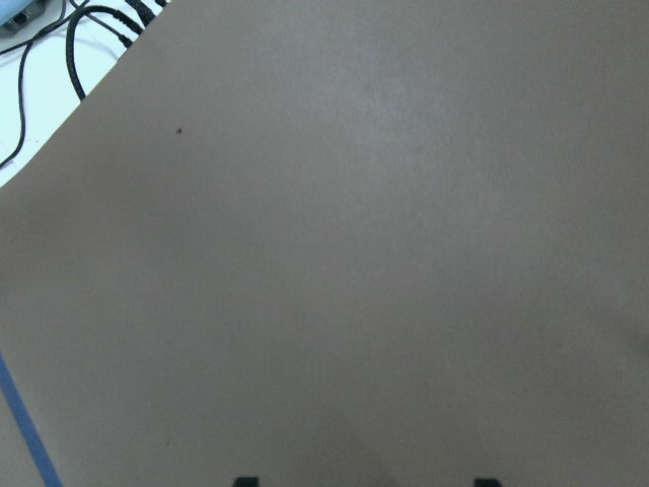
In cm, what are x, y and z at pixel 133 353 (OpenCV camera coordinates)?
(-10.9, 6.3, 26.5)

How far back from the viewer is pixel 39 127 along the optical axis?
1.580ft

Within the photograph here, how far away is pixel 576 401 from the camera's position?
0.19 meters

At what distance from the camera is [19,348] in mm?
293

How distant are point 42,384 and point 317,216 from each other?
0.648 ft

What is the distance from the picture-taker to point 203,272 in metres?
0.26

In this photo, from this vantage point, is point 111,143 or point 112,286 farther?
point 111,143

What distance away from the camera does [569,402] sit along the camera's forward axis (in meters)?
0.19

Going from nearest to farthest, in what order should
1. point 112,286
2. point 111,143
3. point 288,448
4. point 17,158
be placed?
point 288,448, point 112,286, point 111,143, point 17,158

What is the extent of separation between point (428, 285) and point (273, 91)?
0.14 metres

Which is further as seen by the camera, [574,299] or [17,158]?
[17,158]

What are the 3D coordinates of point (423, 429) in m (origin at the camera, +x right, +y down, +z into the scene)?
(0.043, 0.082, 0.205)

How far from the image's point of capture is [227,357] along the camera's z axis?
9.65 inches

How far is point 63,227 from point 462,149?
24.9 centimetres

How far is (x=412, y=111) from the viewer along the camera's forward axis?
9.41 inches

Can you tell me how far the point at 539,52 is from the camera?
224mm

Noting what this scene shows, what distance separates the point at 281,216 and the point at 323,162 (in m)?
0.04

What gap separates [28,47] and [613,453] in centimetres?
62.2

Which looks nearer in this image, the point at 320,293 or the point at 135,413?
the point at 320,293

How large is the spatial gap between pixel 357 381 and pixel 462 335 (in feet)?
0.17

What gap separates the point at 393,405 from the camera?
0.695 ft

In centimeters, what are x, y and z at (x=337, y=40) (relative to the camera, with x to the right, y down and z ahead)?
(0.6, -11.3, 26.3)

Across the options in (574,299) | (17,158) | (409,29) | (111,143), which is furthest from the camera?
(17,158)
